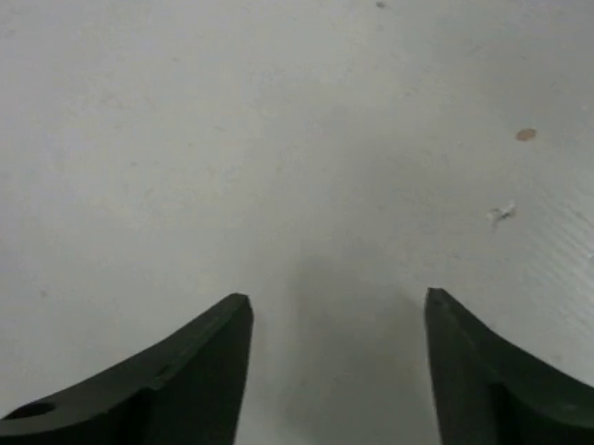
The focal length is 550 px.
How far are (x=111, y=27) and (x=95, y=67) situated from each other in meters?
0.018

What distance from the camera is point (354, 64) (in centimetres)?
19.3

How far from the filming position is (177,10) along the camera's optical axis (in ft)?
0.734

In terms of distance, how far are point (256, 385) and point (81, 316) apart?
7.4cm

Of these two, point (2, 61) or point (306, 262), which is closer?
point (306, 262)

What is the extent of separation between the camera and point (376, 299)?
173mm

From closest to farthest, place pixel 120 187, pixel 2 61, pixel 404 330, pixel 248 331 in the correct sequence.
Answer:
pixel 248 331 < pixel 404 330 < pixel 120 187 < pixel 2 61

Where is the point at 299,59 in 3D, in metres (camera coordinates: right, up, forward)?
(0.001, 0.059, 0.201)

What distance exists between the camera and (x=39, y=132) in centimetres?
23.4

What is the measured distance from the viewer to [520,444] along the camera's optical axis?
6.1cm

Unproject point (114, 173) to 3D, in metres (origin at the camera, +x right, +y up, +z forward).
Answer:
(-0.069, 0.019, 0.218)

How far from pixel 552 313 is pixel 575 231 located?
0.084 feet

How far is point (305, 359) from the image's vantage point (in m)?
0.177

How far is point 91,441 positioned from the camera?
0.062 metres

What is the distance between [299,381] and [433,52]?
0.119m

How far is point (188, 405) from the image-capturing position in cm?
9.5

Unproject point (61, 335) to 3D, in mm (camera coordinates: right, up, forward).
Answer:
(-86, -42, 211)

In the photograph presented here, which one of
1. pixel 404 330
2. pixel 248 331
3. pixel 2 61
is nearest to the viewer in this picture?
pixel 248 331

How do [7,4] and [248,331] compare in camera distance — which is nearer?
[248,331]

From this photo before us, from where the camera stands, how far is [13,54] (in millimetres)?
248

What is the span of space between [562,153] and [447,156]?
3.6cm

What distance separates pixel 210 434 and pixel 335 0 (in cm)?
15.7

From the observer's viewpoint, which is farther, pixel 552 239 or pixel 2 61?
pixel 2 61
